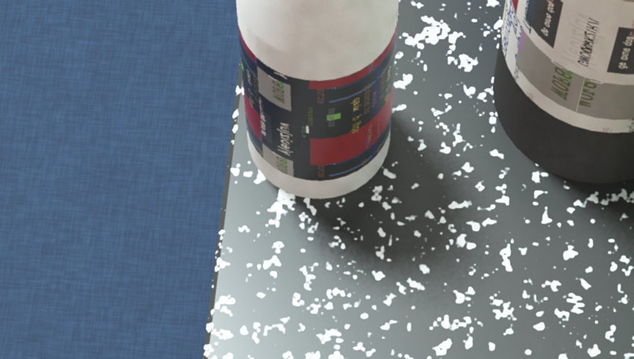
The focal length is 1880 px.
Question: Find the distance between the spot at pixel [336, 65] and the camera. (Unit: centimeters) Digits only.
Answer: 60.0

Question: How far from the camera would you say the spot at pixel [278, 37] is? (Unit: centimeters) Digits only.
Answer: 59.3

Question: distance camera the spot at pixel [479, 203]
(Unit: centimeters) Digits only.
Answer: 68.6

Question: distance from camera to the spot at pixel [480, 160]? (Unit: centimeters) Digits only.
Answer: 69.4

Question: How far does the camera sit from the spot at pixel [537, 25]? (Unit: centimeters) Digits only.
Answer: 62.0

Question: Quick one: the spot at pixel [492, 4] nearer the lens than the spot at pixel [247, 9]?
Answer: Nope.

